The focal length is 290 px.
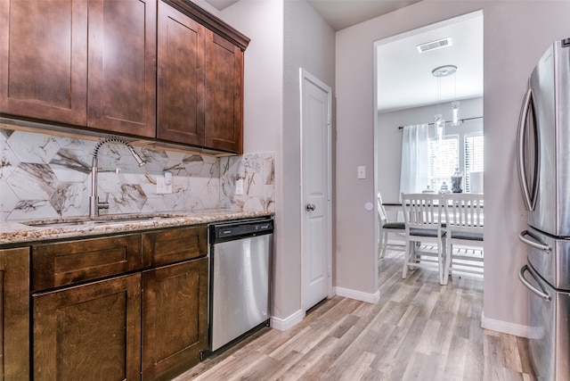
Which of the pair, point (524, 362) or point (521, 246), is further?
point (521, 246)

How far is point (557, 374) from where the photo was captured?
4.48 ft

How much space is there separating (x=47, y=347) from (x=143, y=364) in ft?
1.54

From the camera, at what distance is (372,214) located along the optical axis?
9.26 ft

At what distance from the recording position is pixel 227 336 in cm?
190

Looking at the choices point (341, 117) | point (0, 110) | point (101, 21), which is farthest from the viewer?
point (341, 117)

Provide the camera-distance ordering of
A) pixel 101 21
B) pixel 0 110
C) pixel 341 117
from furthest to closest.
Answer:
pixel 341 117 → pixel 101 21 → pixel 0 110

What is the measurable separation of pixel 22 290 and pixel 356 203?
2525mm

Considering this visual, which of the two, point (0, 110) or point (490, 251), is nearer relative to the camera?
point (0, 110)

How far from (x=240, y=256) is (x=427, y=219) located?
266cm

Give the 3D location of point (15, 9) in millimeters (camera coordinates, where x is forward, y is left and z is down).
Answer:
(1309, 1228, -824)

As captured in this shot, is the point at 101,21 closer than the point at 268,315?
Yes

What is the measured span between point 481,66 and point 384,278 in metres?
3.14

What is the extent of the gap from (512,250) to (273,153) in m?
1.96

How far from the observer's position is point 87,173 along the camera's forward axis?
1831 mm

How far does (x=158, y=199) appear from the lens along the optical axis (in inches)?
87.6

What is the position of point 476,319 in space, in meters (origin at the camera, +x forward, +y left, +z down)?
(2.41, -1.61, 1.08)

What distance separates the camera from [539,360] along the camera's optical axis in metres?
1.59

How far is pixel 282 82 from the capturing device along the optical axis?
2.26 metres

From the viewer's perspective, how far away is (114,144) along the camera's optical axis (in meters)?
1.96

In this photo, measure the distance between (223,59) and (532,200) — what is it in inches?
93.1

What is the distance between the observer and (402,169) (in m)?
5.81

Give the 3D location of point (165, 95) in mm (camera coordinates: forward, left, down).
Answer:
(1905, 795, -626)
